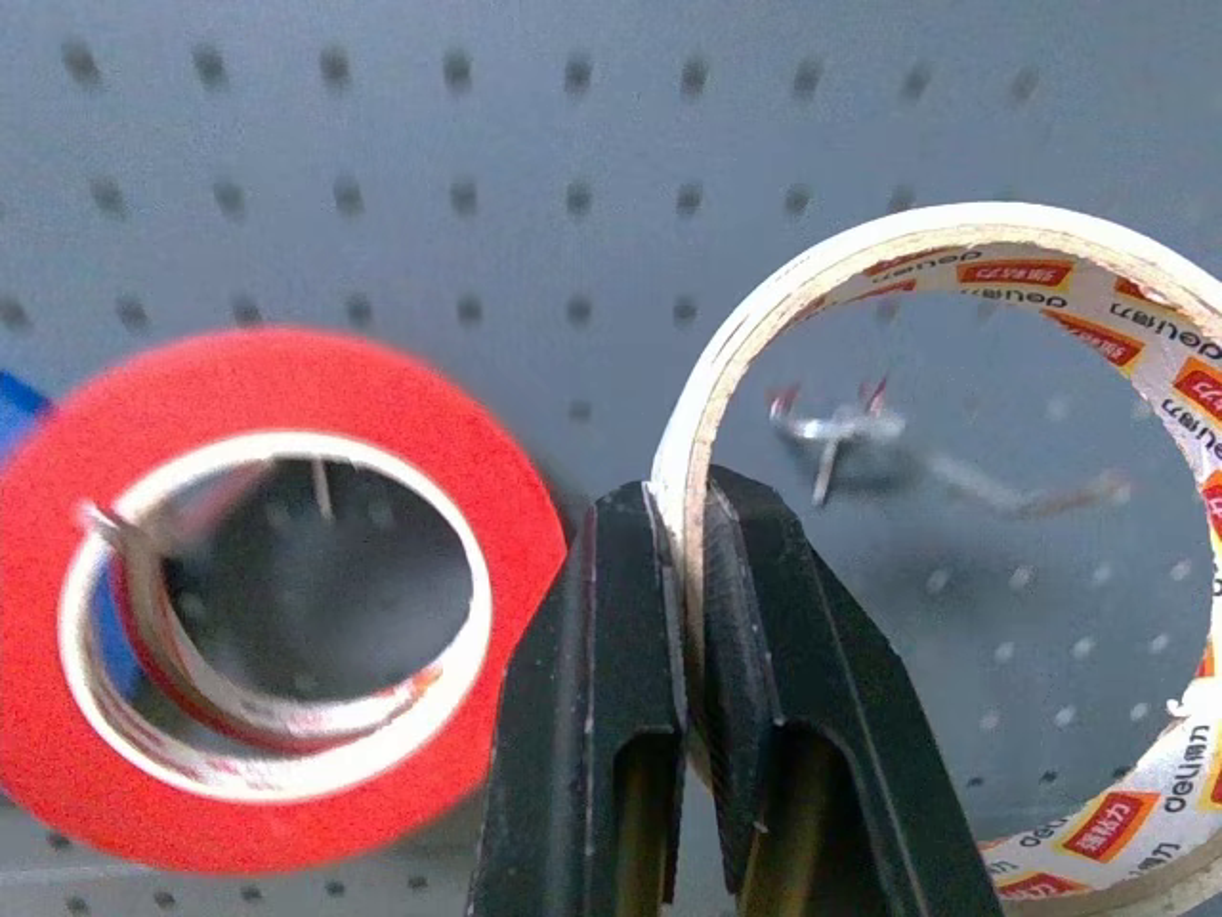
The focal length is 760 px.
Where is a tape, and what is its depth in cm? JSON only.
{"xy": [197, 409], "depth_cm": 13.2}
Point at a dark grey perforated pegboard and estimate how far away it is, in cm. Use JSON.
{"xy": [531, 195], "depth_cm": 16.2}
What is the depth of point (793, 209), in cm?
16.8
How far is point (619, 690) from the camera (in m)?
0.061
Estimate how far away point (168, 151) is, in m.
0.152
